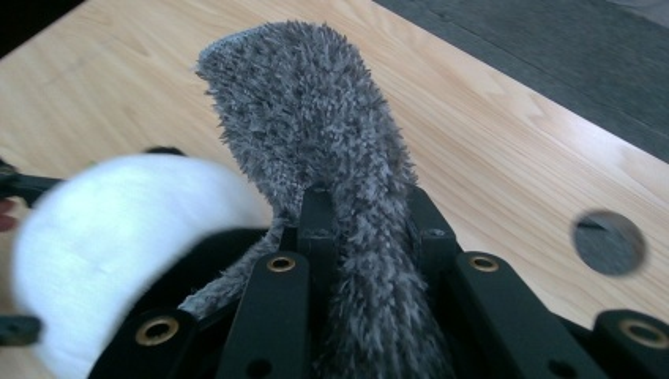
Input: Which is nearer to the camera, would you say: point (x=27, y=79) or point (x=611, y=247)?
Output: Point (x=611, y=247), it seems.
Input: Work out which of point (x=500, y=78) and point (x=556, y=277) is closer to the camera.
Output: Point (x=556, y=277), I think.
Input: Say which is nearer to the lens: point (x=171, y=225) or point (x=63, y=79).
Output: Point (x=171, y=225) is closer to the camera.
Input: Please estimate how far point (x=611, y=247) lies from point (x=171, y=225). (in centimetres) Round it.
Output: About 29 cm apart.
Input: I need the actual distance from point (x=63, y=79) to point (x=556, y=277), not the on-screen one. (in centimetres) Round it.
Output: About 48 cm, straight-line.
